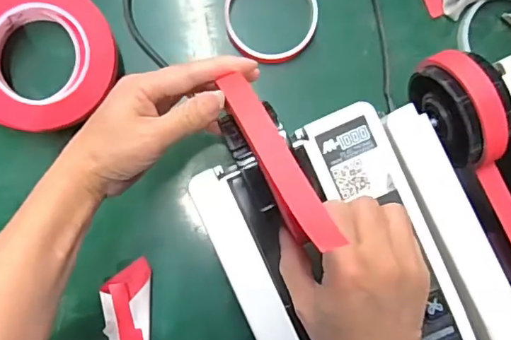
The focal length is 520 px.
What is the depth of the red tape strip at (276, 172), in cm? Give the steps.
Edges: (222, 78), (328, 252)
Real size ≈ 10.8 cm
Apparent size = √((328 − 222)² + (252 − 78)²) = 204 px
Distance from the camera = focal length × real size ÷ apparent size = 520 × 10.8 ÷ 204 = 27.5 cm
